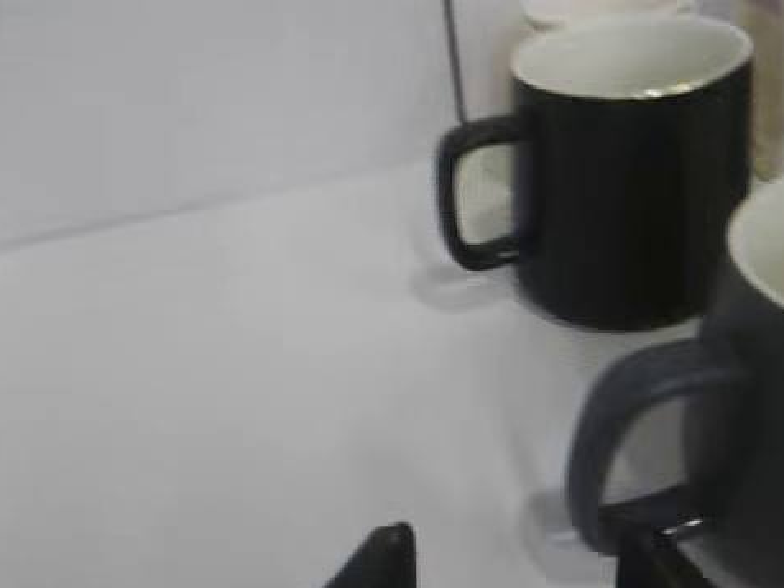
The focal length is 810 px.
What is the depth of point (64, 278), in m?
0.369
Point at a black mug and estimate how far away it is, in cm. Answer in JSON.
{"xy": [627, 130], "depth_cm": 24.8}
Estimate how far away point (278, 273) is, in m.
0.352
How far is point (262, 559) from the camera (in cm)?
22.4
